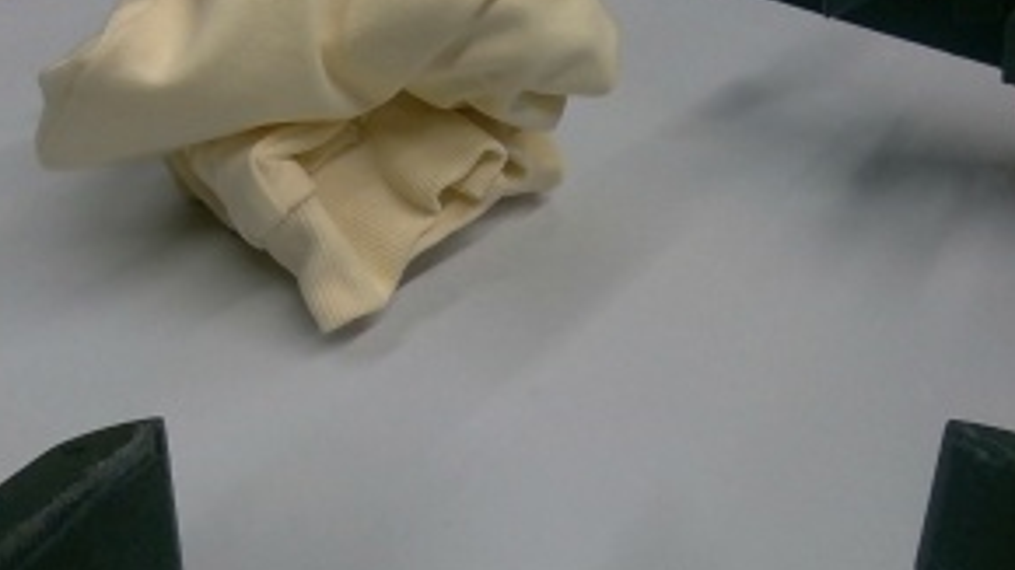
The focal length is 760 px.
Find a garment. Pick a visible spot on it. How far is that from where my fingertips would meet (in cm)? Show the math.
Where the fingertips would meet: at (544, 445), depth: about 11.4 cm
Garment: at (334, 110), depth: about 19.4 cm
Ahead = object depth - fingertip depth = 19.4 - 11.4 = 8.0 cm
Right of the fingertips: about -4.7 cm
Down from the fingertips: about -8.1 cm
Straight-line distance = sqrt(ahead^2 + right^2 + down^2) = sqrt(8.0^2 + (-4.7)^2 + (-8.1)^2) = 12.3 cm
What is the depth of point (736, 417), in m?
0.218
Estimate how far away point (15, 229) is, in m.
0.232
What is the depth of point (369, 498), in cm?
18.0
